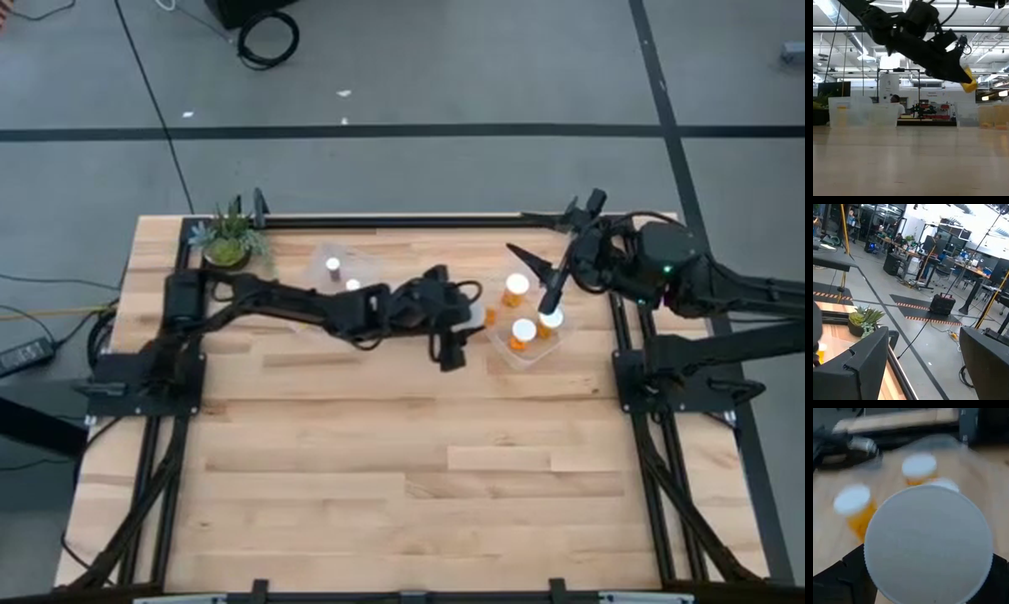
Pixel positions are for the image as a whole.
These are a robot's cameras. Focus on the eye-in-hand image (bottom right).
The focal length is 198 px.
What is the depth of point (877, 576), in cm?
6.6
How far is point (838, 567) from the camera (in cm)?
6.9
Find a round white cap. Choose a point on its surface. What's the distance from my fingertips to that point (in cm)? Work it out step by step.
Where the fingertips would meet: at (921, 547), depth ≈ 11.0 cm
Round white cap: at (929, 548), depth ≈ 6.7 cm
Forward = object depth − fingertip depth = 6.7 − 11.0 = -4.3 cm
Right of the fingertips ≈ -0.1 cm
Down from the fingertips ≈ -0.7 cm
Straight-line distance = √(forward² + right² + down²) = √((-4.3)² + (-0.1)² + (-0.7)²) = 4.4 cm
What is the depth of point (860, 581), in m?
0.066
